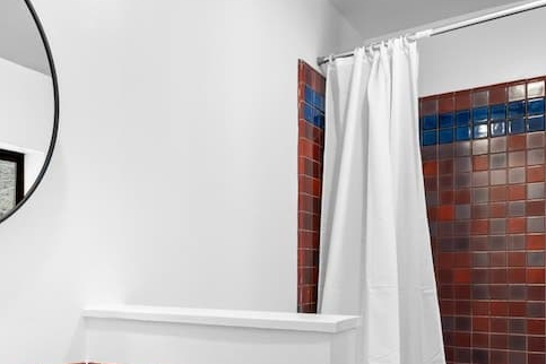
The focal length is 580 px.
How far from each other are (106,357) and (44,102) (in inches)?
23.2

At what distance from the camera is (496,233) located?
2.67m

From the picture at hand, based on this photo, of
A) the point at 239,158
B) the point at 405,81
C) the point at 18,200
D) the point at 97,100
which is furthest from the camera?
the point at 405,81

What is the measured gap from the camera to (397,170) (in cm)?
233

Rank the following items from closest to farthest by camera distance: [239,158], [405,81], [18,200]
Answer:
[18,200] → [239,158] → [405,81]

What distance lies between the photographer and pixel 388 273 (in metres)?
2.20

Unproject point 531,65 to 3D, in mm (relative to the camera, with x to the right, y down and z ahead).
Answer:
(1121, -489, 2773)

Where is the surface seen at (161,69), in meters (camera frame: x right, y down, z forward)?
(-0.33, -0.31, 1.69)

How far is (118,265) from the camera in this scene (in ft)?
4.70

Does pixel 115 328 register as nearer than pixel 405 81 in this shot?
Yes

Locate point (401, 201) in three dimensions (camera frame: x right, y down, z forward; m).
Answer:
(0.49, 0.09, 2.32)

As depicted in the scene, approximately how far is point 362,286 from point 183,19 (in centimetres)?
118

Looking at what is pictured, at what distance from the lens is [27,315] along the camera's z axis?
3.80ft

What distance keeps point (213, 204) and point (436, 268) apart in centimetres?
136

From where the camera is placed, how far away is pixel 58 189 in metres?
1.29

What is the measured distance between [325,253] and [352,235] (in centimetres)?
14

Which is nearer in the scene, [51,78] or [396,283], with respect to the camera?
[51,78]

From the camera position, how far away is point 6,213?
3.70 feet

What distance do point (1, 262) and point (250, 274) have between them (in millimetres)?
1016

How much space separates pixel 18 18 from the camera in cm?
123

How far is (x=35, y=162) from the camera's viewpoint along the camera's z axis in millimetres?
1205

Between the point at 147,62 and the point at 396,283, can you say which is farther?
the point at 396,283

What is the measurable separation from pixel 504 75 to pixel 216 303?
70.3 inches
